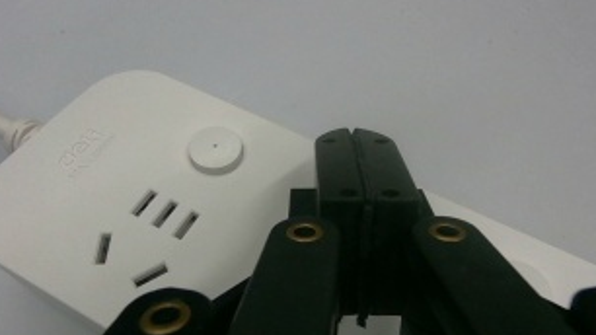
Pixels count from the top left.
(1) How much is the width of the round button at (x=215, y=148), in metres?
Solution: 0.014 m
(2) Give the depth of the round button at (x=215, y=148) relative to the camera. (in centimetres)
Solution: 11.4 cm
